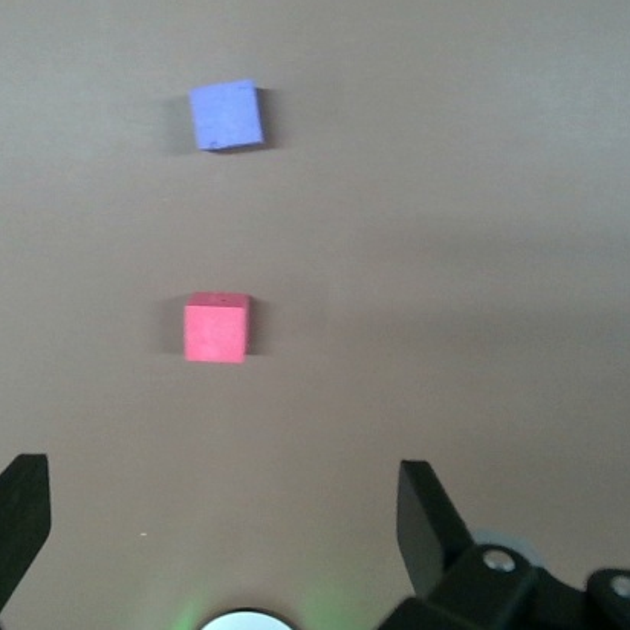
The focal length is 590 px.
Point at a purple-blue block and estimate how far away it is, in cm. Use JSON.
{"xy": [224, 109], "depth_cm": 56.6}
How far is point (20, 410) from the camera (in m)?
0.696
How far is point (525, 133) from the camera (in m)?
0.613
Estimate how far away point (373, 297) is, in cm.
65.1
